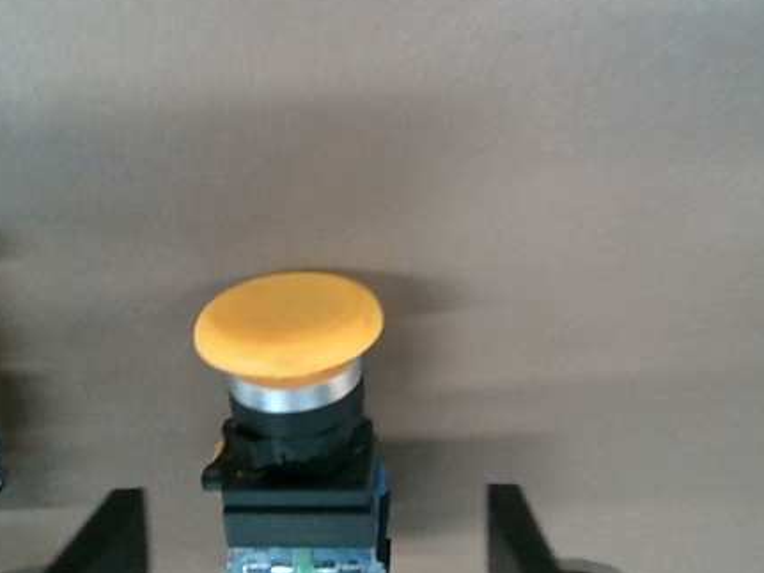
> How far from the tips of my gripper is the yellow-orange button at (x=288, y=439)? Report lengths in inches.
The gap is 1.4 in.
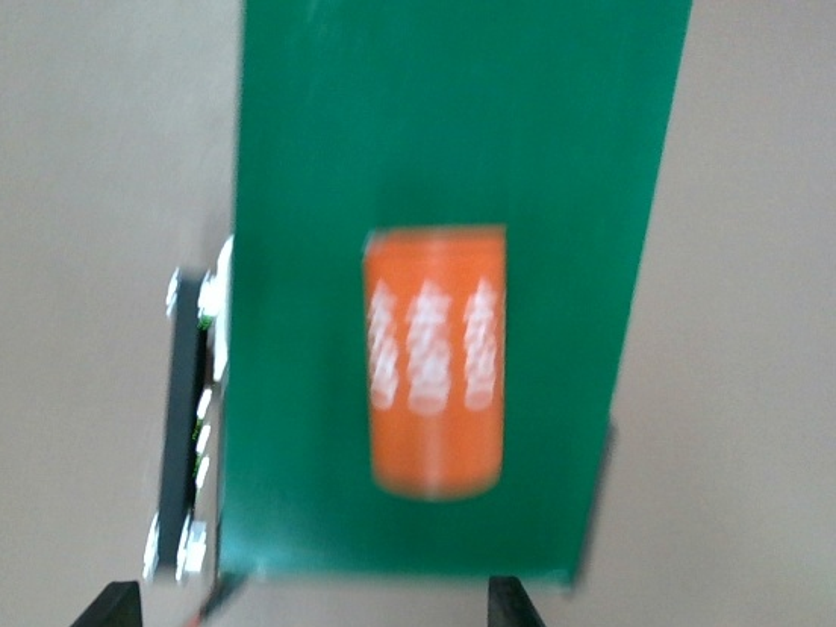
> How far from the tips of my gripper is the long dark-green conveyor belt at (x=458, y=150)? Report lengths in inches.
The gap is 5.9 in.
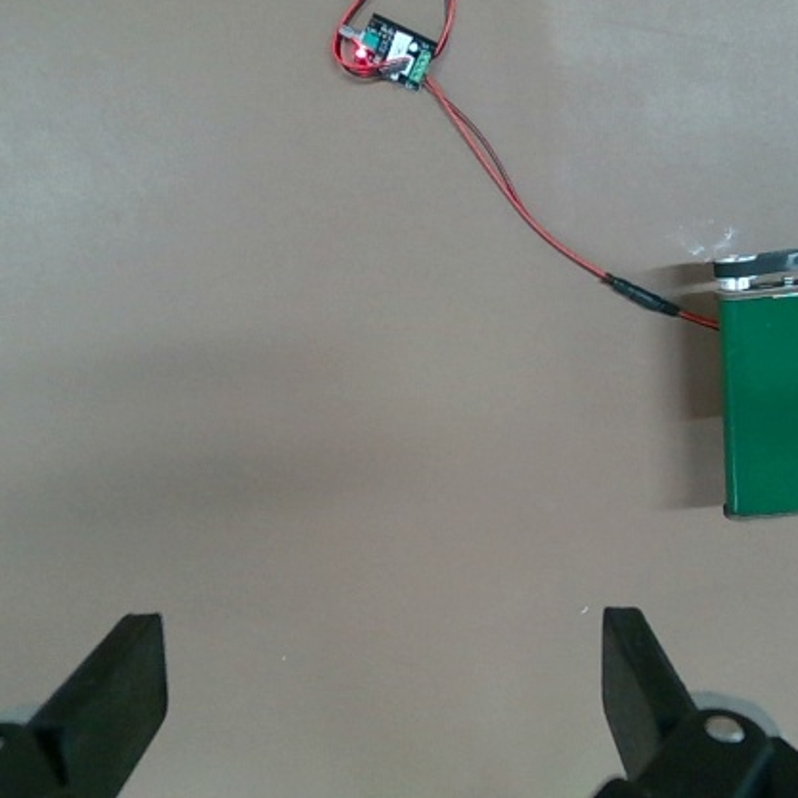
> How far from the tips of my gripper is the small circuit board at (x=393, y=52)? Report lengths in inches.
The gap is 16.9 in.
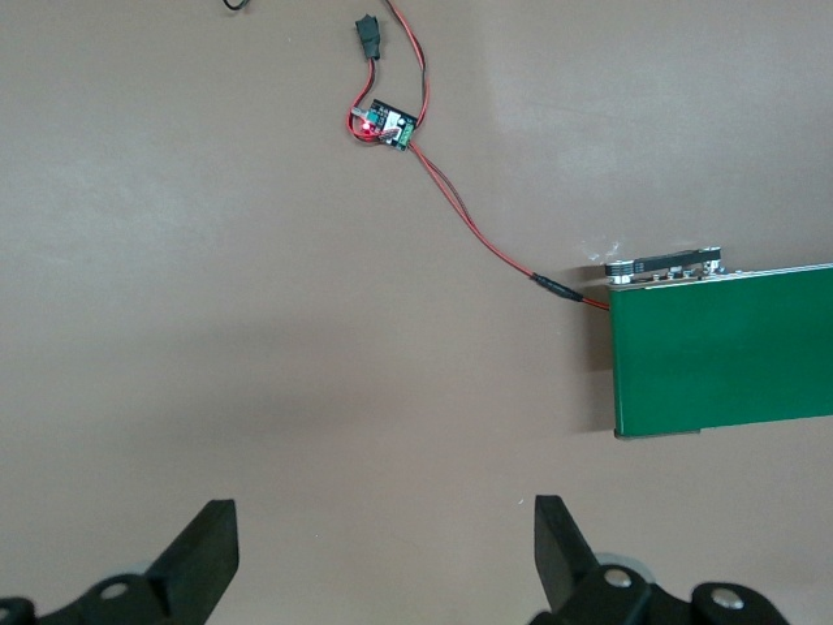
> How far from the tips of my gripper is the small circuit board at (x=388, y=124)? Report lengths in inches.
The gap is 16.9 in.
